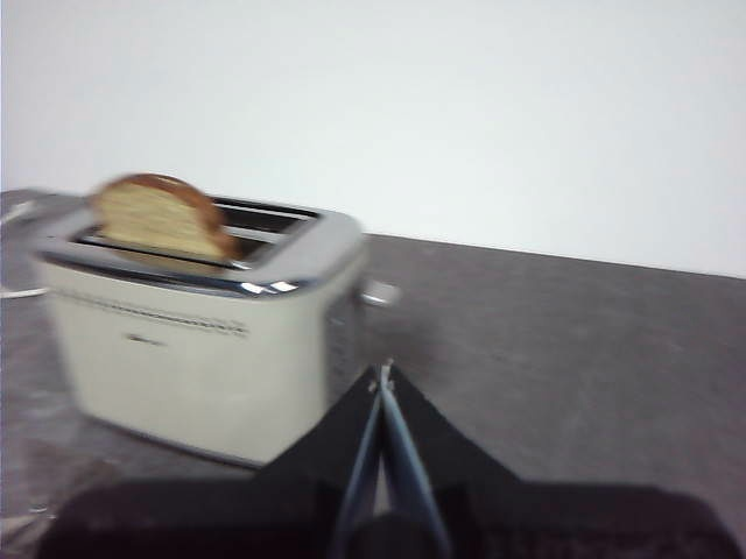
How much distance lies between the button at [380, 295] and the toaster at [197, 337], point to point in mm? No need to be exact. ~144 millimeters
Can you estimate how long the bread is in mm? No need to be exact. ~104 millimeters
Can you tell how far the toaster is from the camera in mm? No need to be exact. ~375 millimeters
